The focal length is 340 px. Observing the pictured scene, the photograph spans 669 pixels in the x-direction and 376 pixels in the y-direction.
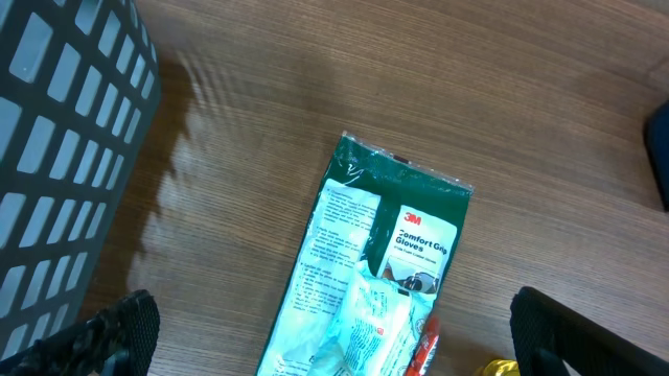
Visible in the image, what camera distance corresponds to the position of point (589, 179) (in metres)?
0.35

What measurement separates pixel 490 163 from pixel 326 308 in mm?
213

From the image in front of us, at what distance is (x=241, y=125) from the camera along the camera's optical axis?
311 millimetres

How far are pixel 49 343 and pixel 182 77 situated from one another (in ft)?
0.96

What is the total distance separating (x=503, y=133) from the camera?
0.35m

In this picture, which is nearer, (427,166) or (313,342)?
(313,342)

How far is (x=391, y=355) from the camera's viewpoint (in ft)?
0.84

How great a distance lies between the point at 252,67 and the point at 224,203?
131mm

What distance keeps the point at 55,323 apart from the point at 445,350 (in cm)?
30.6

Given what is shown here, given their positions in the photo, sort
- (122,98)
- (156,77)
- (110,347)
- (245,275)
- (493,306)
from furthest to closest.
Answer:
(493,306) → (245,275) → (156,77) → (122,98) → (110,347)

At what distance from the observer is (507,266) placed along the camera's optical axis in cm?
32.8

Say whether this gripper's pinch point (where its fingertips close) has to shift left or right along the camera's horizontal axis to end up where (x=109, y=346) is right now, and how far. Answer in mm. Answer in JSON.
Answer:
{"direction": "left", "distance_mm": 48}

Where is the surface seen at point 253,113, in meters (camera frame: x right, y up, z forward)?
(-0.076, 0.070, 0.314)

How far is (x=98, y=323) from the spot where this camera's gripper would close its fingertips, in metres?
0.06

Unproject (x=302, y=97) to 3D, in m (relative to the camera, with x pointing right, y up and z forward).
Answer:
(-0.031, 0.086, 0.322)

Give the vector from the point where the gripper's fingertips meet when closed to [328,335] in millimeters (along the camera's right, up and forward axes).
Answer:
(-5, -87, 183)

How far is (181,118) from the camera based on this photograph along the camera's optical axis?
30.5 cm

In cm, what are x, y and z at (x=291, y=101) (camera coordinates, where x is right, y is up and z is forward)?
(-4.2, 8.2, 32.0)

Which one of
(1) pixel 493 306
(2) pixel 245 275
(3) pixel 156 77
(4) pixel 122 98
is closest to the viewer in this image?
(4) pixel 122 98

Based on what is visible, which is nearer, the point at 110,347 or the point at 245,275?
the point at 110,347

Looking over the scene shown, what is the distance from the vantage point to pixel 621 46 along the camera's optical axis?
379mm

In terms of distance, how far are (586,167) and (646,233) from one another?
0.306 ft

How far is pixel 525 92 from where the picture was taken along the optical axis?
0.35m

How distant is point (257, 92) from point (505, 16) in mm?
278

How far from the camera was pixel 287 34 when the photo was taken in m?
0.33

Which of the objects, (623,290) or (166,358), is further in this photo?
(623,290)

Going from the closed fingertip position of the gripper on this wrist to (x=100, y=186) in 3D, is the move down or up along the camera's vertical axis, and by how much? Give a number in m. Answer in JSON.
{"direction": "up", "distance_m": 0.035}
